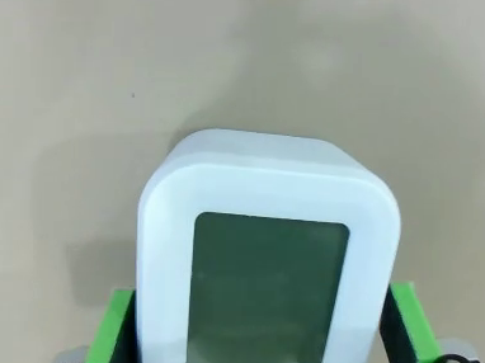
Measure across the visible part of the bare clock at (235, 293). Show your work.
Real size ≈ 6.1 cm
Endpoints: (137, 291), (382, 297)
Size in pixels = √((382 - 137)² + (297 - 291)²) = 245 px
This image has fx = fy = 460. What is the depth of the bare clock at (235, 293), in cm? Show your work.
Distance = focal length · real size / size in pixels = 460 · 6.1 / 245 = 11.5 cm
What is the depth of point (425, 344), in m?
0.10
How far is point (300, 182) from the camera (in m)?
0.10
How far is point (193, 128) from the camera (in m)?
0.16
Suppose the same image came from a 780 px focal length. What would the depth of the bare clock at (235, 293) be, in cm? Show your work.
Distance = focal length · real size / size in pixels = 780 · 6.1 / 245 = 19.4 cm
